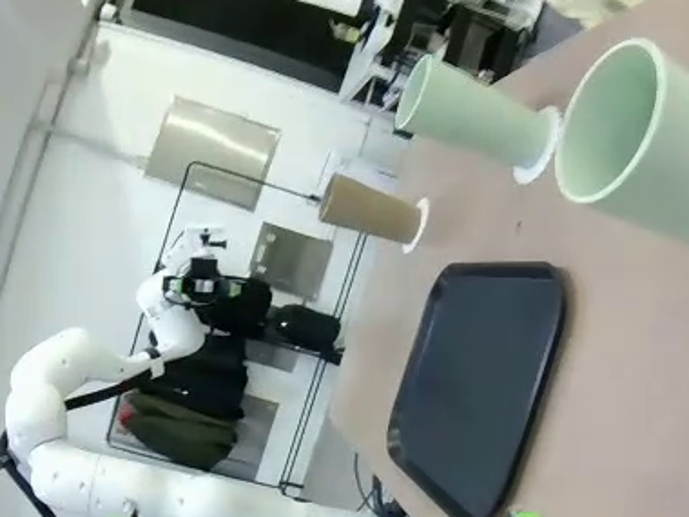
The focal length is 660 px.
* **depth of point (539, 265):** 0.61 metres
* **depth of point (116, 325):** 4.26 metres
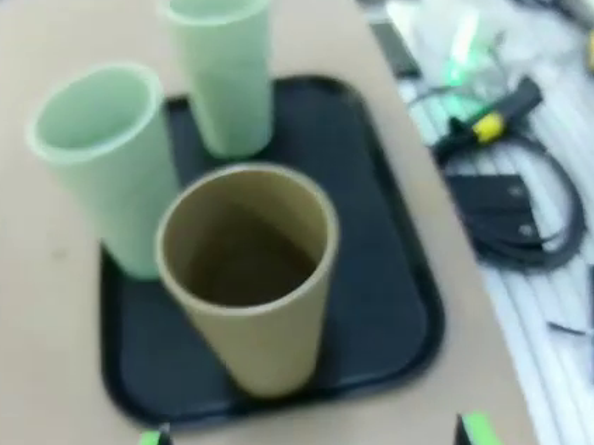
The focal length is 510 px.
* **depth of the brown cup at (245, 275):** 0.33 metres
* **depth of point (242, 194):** 0.28 metres
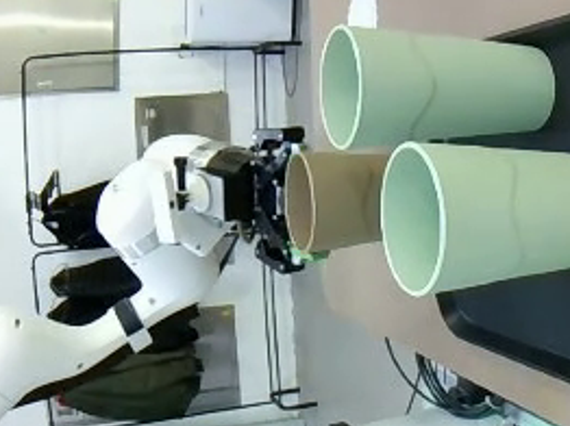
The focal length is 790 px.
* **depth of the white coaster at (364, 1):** 0.92 metres
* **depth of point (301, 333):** 4.21 metres
